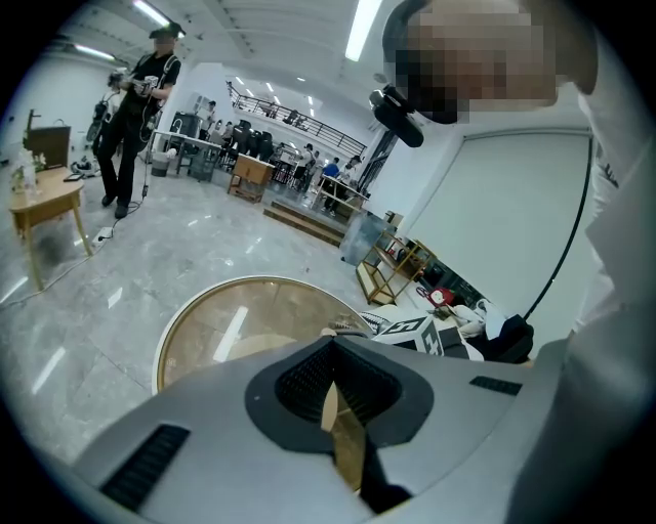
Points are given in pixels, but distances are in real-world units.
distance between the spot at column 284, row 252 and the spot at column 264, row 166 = 1.7m
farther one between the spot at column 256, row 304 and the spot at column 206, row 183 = The spot at column 206, row 183
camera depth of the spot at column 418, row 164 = 2.1m
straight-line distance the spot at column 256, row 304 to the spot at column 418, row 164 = 2.9m
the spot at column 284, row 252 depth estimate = 1.6m
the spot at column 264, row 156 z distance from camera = 2.8m
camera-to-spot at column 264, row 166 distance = 2.3m
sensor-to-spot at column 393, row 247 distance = 2.1m
